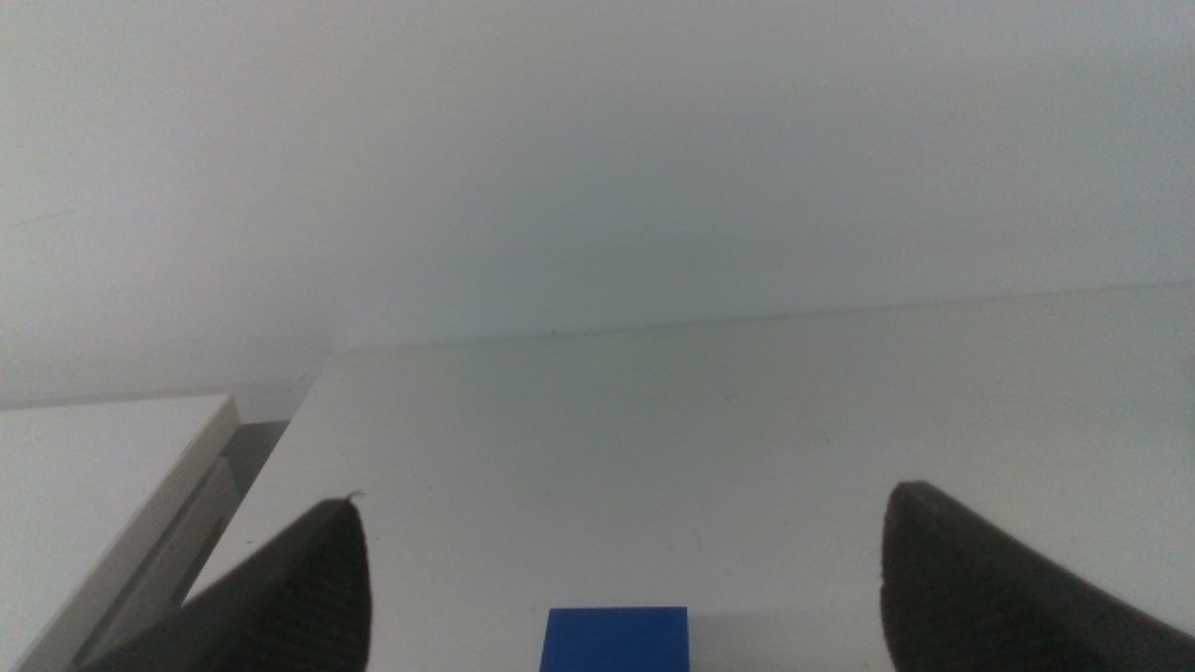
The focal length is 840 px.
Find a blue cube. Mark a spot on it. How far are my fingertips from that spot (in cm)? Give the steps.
Where the fingertips would meet: pixel (624, 556), depth ≈ 11.9 cm
Blue cube: pixel (628, 637), depth ≈ 29.3 cm
Forward = object depth - fingertip depth = 29.3 - 11.9 = 17.4 cm
Right of the fingertips ≈ 0.7 cm
Down from the fingertips ≈ 7.3 cm
Straight-line distance = sqrt(forward^2 + right^2 + down^2) = sqrt(17.4^2 + 0.7^2 + 7.3^2) = 18.9 cm
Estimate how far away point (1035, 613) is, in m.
0.082
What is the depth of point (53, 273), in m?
0.622
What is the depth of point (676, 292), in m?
0.633
